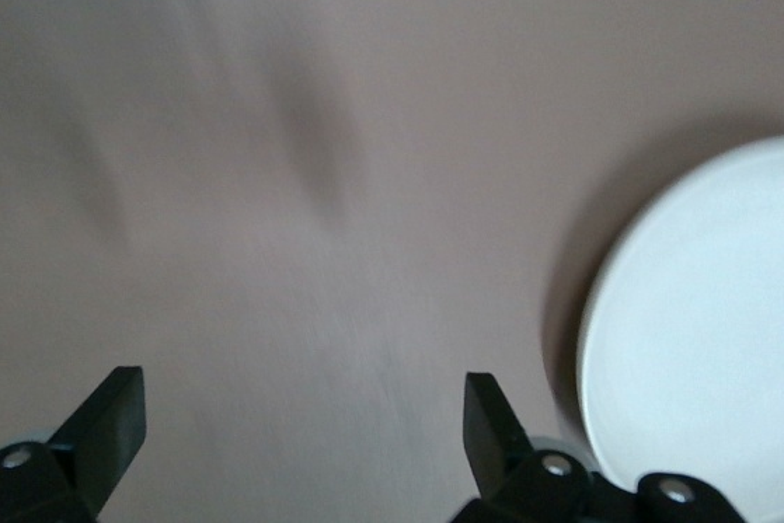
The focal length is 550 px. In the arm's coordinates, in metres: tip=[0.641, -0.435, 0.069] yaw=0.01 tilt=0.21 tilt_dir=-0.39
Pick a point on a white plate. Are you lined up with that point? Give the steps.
White plate: at (682, 327)
Where the gripper would land: (282, 305)
Gap right in the image ~ 0.202 m
Gap up in the image ~ -0.027 m
Image right, in the arm's axes = (cos(yaw), sin(yaw)) = (cos(0.01), sin(0.01)) = (1.000, 0.010)
Image up, in the arm's axes = (-sin(yaw), cos(yaw)) = (-0.010, 1.000)
Move = gap right * image right + gap up * image up = 0.202 * (1.000, 0.010) + (-0.027) * (-0.010, 1.000) = (0.202, -0.025) m
New position = tip + move = (0.641, -0.435) + (0.202, -0.025) = (0.843, -0.460) m
Distance to move = sqrt(0.202**2 + (-0.025)**2) = 0.204 m
Lined up (within 0.02 m)? 0.204 >= 0.02, so no
